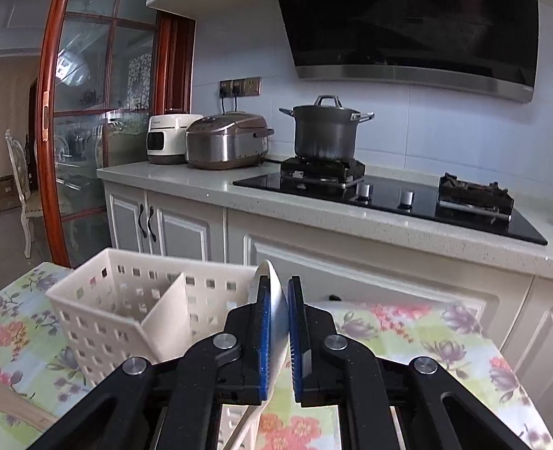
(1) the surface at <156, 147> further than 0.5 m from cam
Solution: Yes
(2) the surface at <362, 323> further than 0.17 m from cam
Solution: Yes
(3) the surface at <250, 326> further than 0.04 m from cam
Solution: Yes
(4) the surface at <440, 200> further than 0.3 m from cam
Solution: Yes
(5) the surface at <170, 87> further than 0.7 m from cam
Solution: Yes
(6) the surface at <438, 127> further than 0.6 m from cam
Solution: Yes
